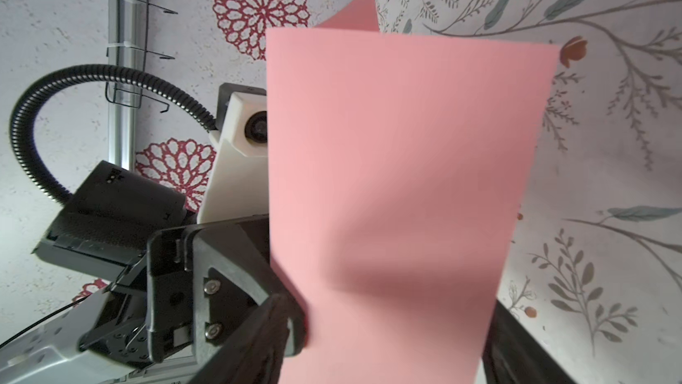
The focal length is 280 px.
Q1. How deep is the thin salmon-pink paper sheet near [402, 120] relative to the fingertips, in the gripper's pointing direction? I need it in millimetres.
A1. About 6 mm, forward only.

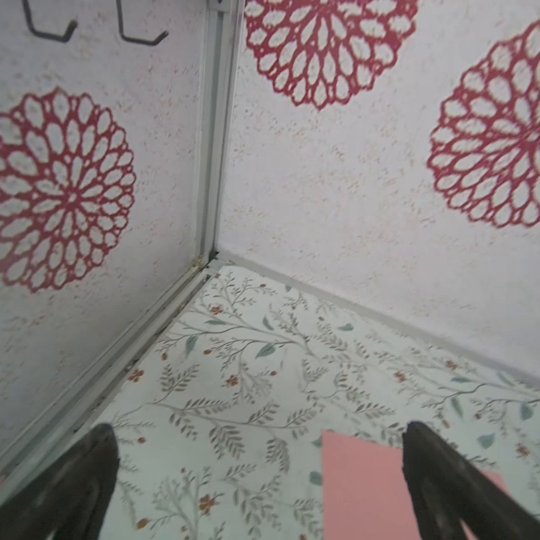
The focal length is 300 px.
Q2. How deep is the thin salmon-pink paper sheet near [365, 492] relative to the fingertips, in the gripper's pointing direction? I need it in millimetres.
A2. About 103 mm, forward only.

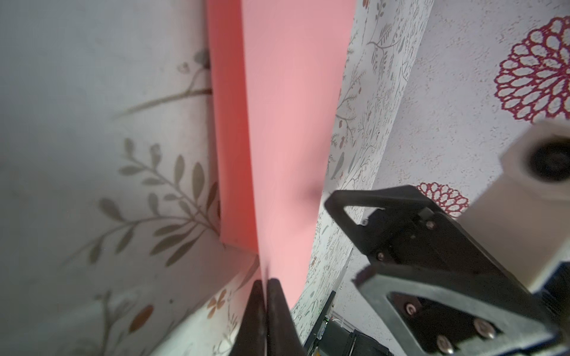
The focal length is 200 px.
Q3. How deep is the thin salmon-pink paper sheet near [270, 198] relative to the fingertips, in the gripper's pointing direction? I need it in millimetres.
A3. About 13 mm, forward only.

